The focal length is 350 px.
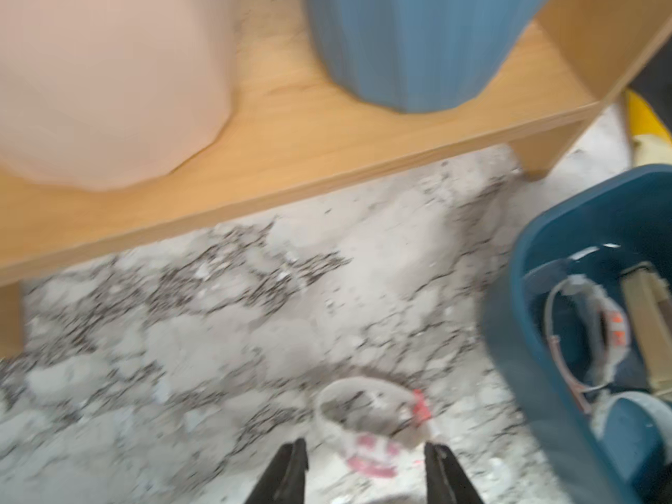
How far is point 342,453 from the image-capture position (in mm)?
187

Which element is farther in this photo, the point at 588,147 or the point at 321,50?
the point at 588,147

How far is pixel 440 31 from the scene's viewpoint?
0.129m

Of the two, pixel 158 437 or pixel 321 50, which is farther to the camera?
pixel 158 437

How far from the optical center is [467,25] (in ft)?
0.436

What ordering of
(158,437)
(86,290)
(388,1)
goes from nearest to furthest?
1. (388,1)
2. (158,437)
3. (86,290)

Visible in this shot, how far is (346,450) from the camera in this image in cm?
18.7

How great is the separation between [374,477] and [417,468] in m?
0.024

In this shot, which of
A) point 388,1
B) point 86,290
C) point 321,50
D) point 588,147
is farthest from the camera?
point 588,147

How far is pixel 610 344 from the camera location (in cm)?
18.5

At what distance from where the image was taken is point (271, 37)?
19.9 centimetres

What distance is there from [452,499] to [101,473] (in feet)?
0.621

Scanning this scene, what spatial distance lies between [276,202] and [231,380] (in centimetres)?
10.0

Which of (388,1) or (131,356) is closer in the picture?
(388,1)

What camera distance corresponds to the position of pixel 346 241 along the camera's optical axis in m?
0.237

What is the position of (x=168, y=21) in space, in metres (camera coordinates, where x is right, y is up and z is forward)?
(-0.052, 0.068, 0.117)

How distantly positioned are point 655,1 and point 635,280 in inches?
5.69

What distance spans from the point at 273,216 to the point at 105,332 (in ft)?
0.378

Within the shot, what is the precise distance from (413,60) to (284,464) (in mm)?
137

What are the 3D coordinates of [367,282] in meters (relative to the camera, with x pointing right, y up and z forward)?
(0.022, -0.019, 0.226)

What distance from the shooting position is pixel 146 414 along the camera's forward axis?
19.3 cm

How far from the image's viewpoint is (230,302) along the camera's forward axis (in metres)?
0.218

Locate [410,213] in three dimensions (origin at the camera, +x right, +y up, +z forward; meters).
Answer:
(0.054, 0.025, 0.248)
